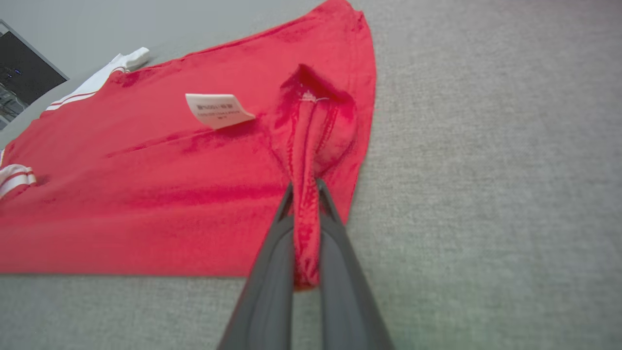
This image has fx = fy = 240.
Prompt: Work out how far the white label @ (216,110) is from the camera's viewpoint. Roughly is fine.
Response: roughly 14 centimetres

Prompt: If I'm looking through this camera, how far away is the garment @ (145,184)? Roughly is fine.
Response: roughly 15 centimetres

